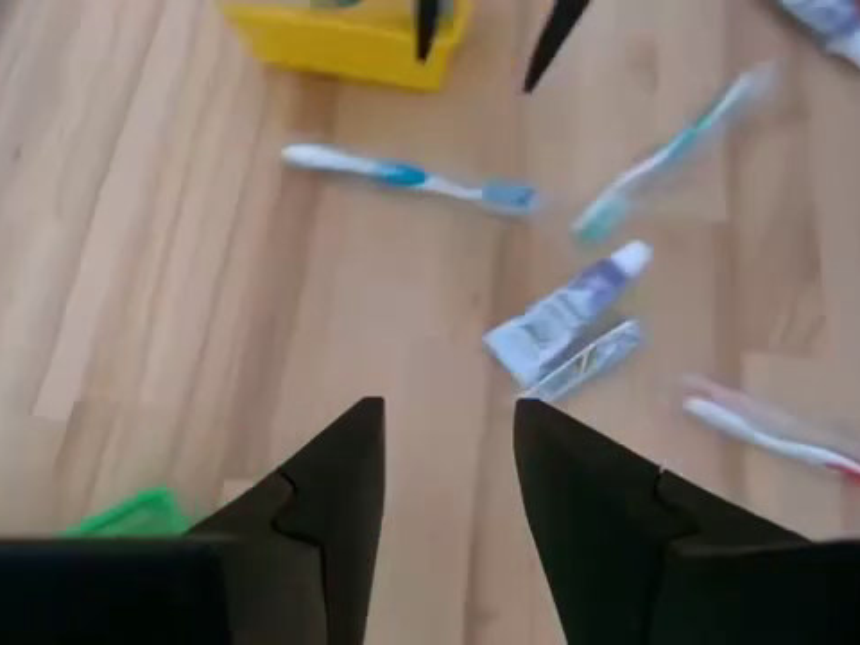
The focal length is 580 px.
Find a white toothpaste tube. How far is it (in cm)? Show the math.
Pixel: (533, 341)
Opposite edges: (503, 364), (642, 271)
Size in pixels = sqrt((642 - 503)**2 + (364 - 271)**2) = 167 px
Real size ~ 9.8 cm
Distance from the camera = focal length * real size / size in pixels = 580 * 9.8 / 167 = 34.0 cm
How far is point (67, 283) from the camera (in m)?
0.35
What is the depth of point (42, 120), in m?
0.39
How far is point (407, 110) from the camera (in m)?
0.37
